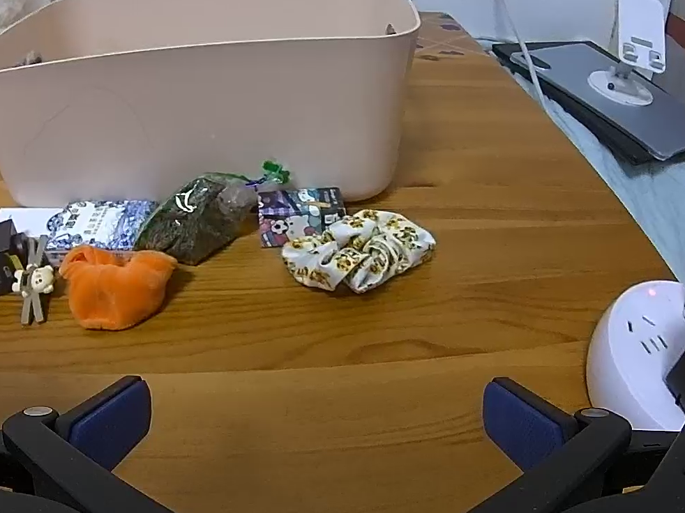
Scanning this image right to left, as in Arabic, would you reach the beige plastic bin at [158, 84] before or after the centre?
after
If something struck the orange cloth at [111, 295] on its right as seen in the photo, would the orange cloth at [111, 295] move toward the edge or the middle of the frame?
the edge
